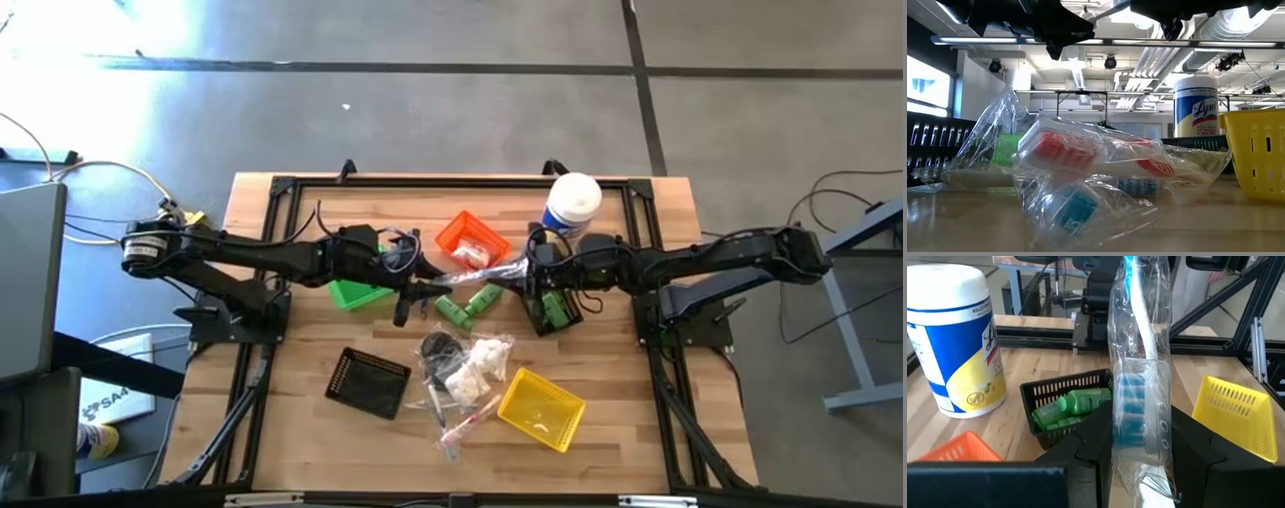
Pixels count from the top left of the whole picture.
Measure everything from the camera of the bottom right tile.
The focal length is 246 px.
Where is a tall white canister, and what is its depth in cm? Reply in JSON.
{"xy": [949, 341], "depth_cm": 31.7}
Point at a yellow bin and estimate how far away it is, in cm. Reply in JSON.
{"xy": [1234, 413], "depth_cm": 45.3}
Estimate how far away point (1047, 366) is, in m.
0.538
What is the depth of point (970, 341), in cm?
33.1
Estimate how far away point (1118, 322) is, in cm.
9.8
